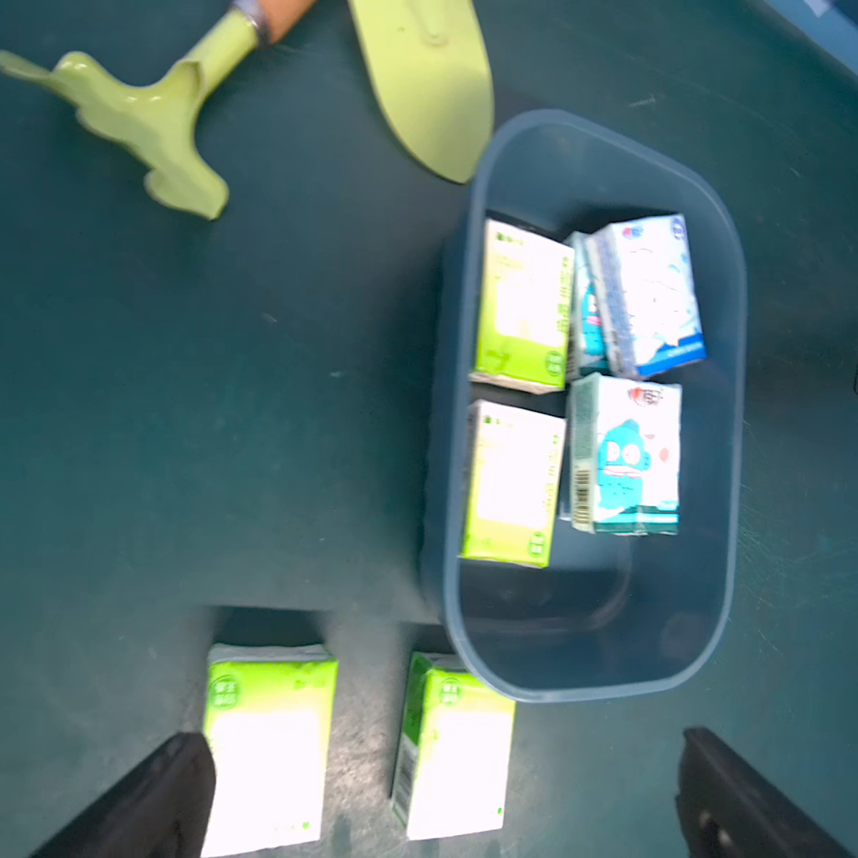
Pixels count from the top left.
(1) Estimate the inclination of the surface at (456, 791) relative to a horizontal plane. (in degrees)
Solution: 2°
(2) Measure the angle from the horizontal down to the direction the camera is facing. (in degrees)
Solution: 69°
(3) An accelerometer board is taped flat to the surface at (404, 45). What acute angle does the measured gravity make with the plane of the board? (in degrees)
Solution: 76°
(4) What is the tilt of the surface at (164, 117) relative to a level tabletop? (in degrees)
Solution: 10°
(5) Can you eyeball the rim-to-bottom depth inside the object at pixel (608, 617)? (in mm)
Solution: 59 millimetres
